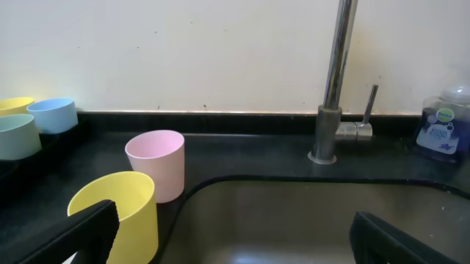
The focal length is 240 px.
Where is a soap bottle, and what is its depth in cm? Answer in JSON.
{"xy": [444, 125], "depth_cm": 38.6}
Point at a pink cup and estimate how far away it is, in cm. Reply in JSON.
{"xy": [156, 164], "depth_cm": 29.6}
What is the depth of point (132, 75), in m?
0.49
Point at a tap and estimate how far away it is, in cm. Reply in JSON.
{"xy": [334, 87], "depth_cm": 36.5}
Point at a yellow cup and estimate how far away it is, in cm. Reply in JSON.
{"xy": [138, 233], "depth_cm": 21.6}
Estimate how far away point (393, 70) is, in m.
0.45
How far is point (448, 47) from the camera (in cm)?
42.5
